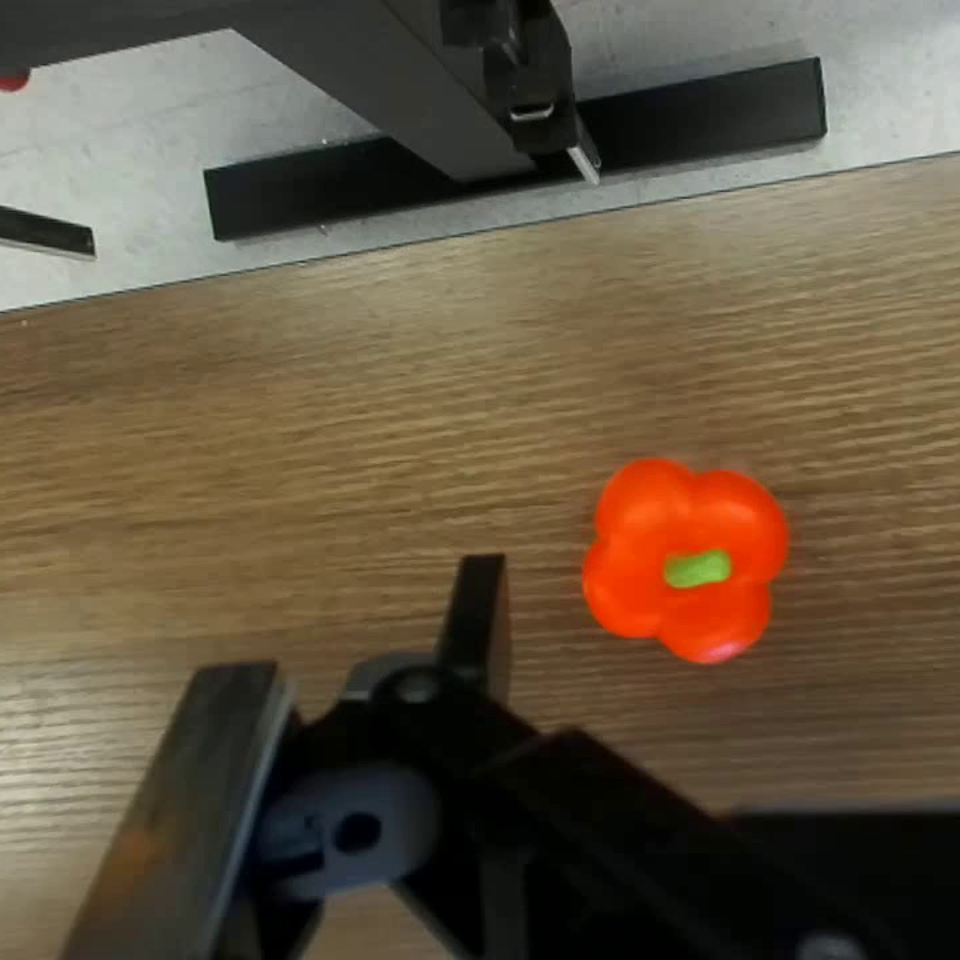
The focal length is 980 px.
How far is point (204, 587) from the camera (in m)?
0.314
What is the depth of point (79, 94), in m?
1.006
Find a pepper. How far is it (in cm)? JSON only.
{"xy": [688, 551], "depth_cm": 23.8}
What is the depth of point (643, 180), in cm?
94.8
